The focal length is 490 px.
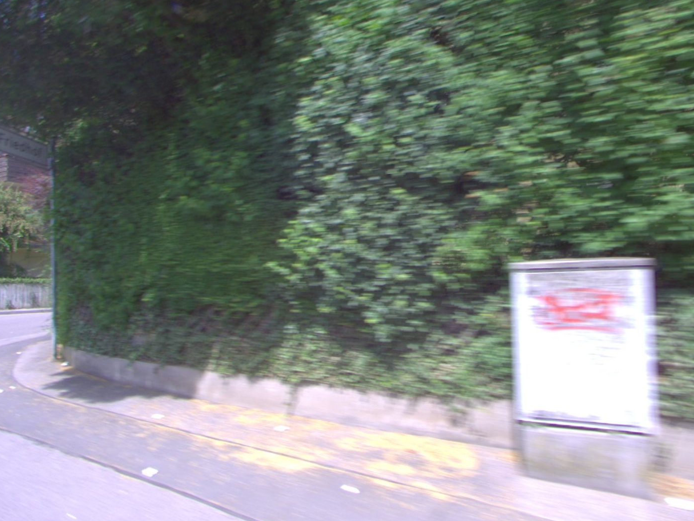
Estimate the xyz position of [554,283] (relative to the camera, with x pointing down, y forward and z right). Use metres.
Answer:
(0.14, 2.94, 1.28)

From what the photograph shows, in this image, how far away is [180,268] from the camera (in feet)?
16.7

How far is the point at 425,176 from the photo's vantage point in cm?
353

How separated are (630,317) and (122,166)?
562cm

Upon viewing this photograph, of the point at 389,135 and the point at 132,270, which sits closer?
the point at 389,135

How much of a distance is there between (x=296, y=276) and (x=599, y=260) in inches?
92.8

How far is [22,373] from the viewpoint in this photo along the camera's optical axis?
269 inches

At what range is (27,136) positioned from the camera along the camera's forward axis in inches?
289

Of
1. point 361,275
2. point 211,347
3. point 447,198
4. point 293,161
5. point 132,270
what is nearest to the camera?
point 447,198

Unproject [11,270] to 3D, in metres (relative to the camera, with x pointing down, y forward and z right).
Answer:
(0.41, 21.00, -13.50)

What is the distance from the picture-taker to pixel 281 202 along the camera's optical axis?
4.34 meters

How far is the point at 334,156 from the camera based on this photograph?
12.9ft

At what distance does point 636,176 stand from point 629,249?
0.44 metres

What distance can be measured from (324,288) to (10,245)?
66.5 ft

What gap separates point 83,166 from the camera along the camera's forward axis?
25.6 feet

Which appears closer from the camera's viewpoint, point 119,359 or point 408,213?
point 408,213

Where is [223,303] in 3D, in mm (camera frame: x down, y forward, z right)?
(394, 4711, -1151)

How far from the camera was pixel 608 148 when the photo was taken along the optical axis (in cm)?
288

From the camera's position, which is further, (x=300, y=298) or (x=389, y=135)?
(x=300, y=298)

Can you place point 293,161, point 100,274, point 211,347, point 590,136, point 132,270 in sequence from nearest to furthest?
point 590,136
point 293,161
point 211,347
point 132,270
point 100,274

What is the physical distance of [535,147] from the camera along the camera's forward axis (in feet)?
10.4

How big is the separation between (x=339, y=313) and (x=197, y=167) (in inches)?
81.6

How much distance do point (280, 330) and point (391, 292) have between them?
1242 mm
